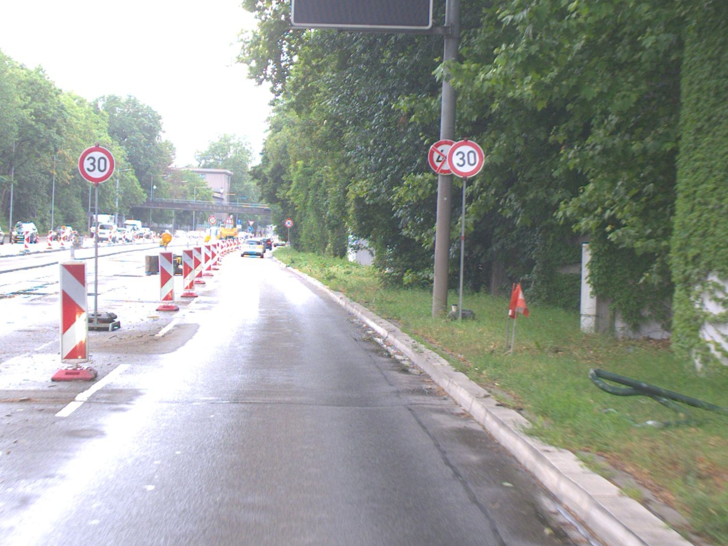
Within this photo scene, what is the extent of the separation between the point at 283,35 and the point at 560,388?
33896 millimetres

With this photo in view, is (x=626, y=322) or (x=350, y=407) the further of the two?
(x=626, y=322)

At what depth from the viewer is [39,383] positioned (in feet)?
58.3

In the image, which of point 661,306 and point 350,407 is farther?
point 661,306

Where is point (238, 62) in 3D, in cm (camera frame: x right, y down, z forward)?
(-370, -617, 5078)

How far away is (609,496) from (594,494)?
0.10 m

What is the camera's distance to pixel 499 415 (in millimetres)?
14284

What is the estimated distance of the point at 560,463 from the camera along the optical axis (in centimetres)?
1092

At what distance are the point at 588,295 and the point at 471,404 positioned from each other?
589 inches

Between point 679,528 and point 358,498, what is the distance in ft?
7.78

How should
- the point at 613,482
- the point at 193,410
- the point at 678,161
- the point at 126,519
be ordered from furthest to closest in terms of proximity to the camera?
the point at 678,161
the point at 193,410
the point at 613,482
the point at 126,519

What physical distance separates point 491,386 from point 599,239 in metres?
14.5

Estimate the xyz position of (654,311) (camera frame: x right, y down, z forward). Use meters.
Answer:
(4.36, 0.58, 26.01)

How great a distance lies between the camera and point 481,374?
17.7 m

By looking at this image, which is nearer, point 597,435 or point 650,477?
point 650,477

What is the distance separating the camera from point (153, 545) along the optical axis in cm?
860

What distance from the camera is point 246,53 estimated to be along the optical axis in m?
50.4

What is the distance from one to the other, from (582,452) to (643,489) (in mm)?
1863

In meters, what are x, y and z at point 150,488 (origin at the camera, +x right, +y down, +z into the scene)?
(-1.29, 1.30, 10.47)

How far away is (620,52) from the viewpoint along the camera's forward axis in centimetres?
2230

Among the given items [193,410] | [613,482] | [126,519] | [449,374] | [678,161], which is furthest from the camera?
[678,161]

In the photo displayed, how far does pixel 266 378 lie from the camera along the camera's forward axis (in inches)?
744

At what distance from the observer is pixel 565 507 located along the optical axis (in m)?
10.2
